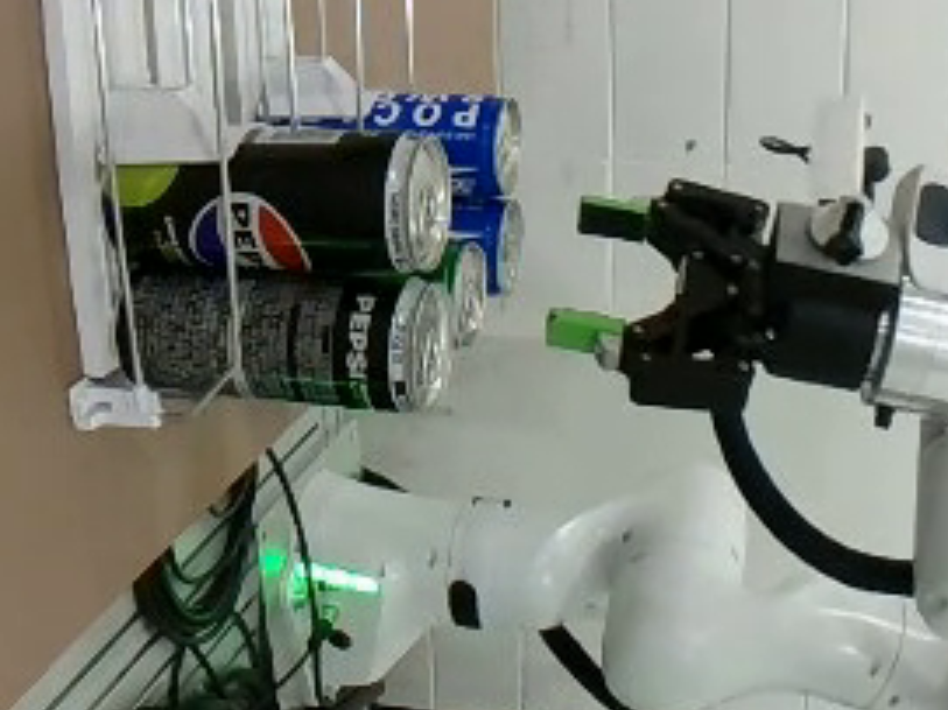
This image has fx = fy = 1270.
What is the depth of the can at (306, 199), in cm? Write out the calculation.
Actual size ≈ 13.4 cm
Edge pixels: (117, 199), (449, 199)
Apparent size = 449 - 117 = 332 px
Distance from the camera = focal length * actual size / apparent size = 1270 * 13.4 / 332 = 51.3 cm
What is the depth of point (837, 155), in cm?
60.3
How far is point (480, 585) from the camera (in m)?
1.056
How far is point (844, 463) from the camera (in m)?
1.976
